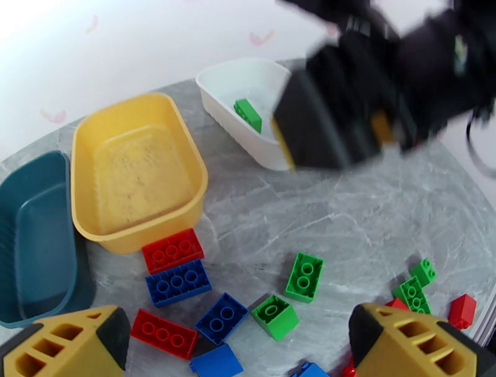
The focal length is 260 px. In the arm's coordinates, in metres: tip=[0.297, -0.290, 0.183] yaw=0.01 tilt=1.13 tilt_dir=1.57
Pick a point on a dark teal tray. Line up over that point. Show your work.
Dark teal tray: pixel (38, 248)
Spot straight below the gripper: (236, 347)
Error right in the image ≈ -0.287 m
Error up in the image ≈ 0.090 m
Image right, in the arm's axes = (cos(yaw), sin(yaw)) = (cos(0.01), sin(0.01)) = (1.000, 0.010)
Image up, in the arm's axes = (-sin(yaw), cos(yaw)) = (-0.010, 1.000)
Move = error right × image right + error up × image up = -0.287 × (1.000, 0.010) + 0.090 × (-0.010, 1.000) = (-0.288, 0.087) m
New position = tip + move = (0.297, -0.290) + (-0.288, 0.087) = (0.009, -0.203) m
Distance to move = √((-0.288)² + 0.087²) = 0.301 m
Lined up before moving (within 0.02 m)? 0.301 ≥ 0.02, so no
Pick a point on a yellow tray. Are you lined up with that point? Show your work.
Yellow tray: pixel (123, 240)
Spot straight below the gripper: (236, 347)
Error right in the image ≈ -0.116 m
Error up in the image ≈ 0.093 m
Image right, in the arm's axes = (cos(yaw), sin(yaw)) = (cos(0.01), sin(0.01)) = (1.000, 0.010)
Image up, in the arm's axes = (-sin(yaw), cos(yaw)) = (-0.010, 1.000)
Move = error right × image right + error up × image up = -0.116 × (1.000, 0.010) + 0.093 × (-0.010, 1.000) = (-0.117, 0.092) m
New position = tip + move = (0.297, -0.290) + (-0.117, 0.092) = (0.180, -0.198) m
Distance to move = √((-0.117)² + 0.092²) = 0.149 m
Lined up (within 0.02 m)? 0.149 ≥ 0.02, so no
